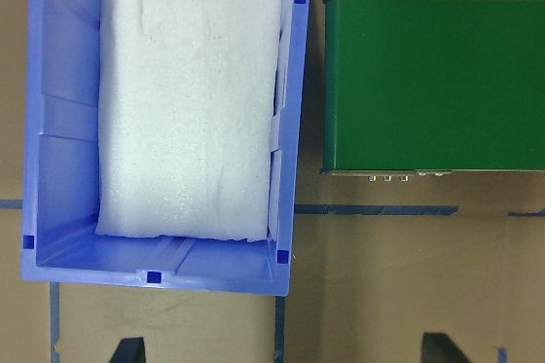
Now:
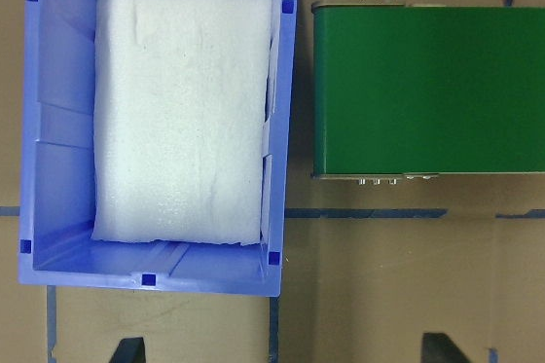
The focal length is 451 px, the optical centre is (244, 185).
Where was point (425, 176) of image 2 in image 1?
[438, 173]
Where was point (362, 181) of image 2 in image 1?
[372, 178]
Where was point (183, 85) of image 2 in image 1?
[190, 77]
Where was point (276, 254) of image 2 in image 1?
[285, 252]
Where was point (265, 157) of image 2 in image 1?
[273, 152]
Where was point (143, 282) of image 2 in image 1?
[148, 280]
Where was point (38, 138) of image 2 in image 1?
[41, 131]
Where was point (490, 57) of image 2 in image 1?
[507, 51]
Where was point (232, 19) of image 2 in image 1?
[240, 10]
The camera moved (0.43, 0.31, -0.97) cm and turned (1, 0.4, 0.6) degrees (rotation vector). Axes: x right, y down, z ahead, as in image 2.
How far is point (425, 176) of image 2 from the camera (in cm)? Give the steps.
In image 1: (438, 173)
Lens distortion: small
With the camera's turn undone = (438, 173) rotated by (-1, -0.4, -0.6) degrees = (434, 179)
Disparity in x = 434 - 425 = 9 px, too small to triangulate
Estimated depth ≈ 41.7 cm
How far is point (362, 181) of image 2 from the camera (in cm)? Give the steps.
In image 1: (372, 178)
Lens distortion: small
With the camera's turn undone = (372, 178) rotated by (-1, -0.4, -0.6) degrees = (369, 185)
Disparity in x = 369 - 362 = 7 px, too small to triangulate
Estimated depth ≈ 41.6 cm
